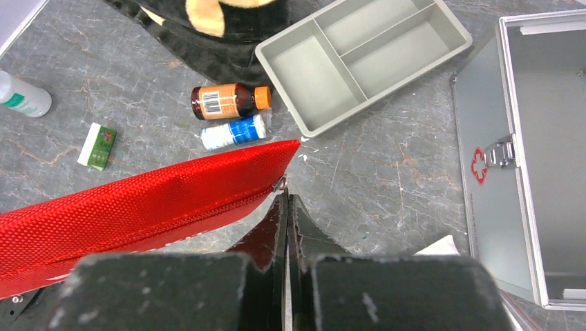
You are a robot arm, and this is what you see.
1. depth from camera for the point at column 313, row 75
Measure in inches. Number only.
16.1
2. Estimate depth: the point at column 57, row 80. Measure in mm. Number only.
469
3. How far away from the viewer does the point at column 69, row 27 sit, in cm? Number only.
48.4
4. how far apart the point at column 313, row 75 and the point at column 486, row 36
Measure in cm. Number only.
20.0
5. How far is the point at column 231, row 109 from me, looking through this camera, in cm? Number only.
38.1
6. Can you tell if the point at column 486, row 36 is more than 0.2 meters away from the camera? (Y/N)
Y.
